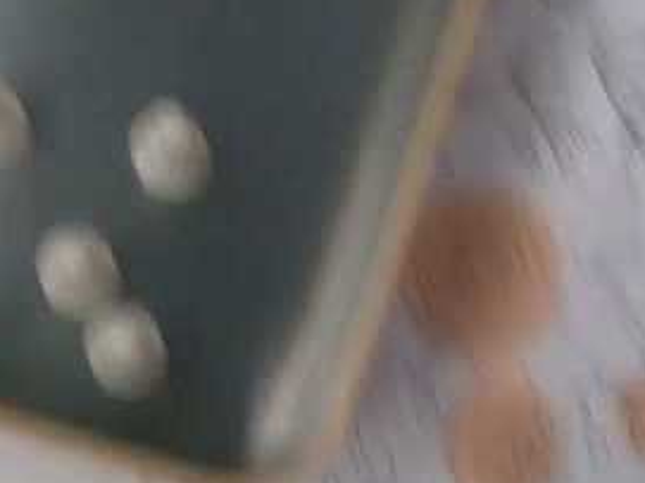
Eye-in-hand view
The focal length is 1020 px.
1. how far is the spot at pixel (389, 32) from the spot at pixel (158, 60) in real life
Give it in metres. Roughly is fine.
About 0.05 m apart.
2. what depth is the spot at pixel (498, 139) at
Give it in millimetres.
Around 242 mm.
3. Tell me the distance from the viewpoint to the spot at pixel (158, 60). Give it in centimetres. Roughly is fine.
I'd say 23 cm.
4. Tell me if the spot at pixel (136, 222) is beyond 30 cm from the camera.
no
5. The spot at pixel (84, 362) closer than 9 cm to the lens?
no
